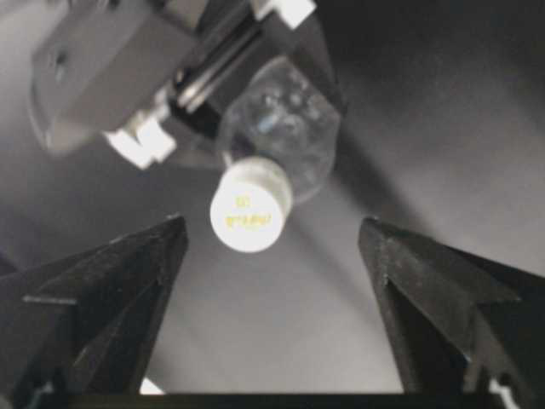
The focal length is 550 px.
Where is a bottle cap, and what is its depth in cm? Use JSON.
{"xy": [249, 209], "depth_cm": 22.6}
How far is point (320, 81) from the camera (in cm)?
31.8
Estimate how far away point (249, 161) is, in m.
0.242
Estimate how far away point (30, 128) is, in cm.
44.3
